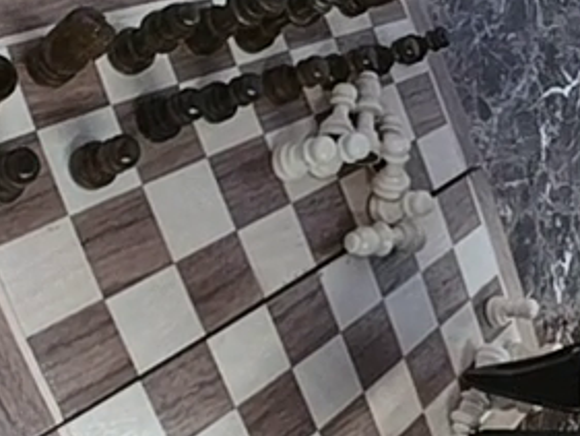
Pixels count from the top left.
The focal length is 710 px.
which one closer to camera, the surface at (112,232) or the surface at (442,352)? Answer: The surface at (112,232).
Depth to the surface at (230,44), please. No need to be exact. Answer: Around 28 cm.
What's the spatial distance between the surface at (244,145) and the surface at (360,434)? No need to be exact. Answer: Around 13 cm.
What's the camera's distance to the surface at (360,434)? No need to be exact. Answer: Around 29 cm.
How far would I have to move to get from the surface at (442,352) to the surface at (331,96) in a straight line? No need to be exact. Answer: Around 14 cm.
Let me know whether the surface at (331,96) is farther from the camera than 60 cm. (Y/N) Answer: N.
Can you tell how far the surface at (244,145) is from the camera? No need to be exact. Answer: Around 28 cm.
